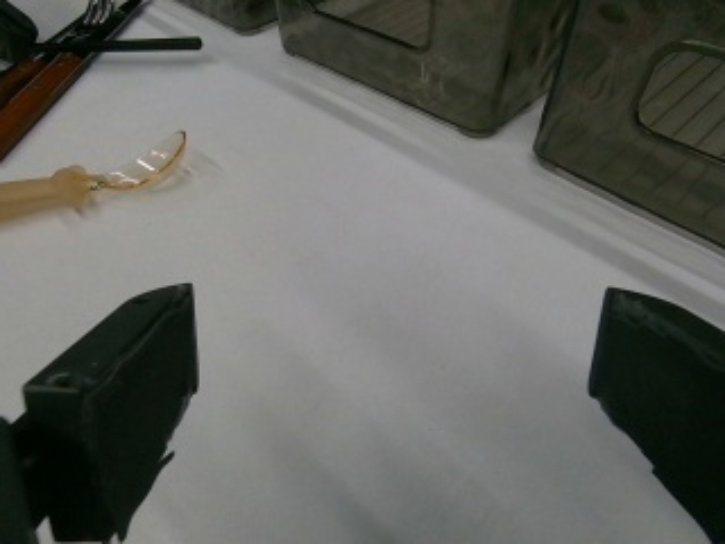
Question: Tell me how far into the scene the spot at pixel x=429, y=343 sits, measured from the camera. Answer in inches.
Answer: 6.3 in

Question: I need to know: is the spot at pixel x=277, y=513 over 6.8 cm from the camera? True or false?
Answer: true

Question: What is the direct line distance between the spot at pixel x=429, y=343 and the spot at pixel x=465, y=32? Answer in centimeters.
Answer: 13.0 cm

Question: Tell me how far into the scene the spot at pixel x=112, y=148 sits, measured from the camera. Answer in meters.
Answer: 0.238 m

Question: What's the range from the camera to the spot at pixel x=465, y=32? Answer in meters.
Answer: 0.202 m

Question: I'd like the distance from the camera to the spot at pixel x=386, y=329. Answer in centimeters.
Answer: 16.3 cm

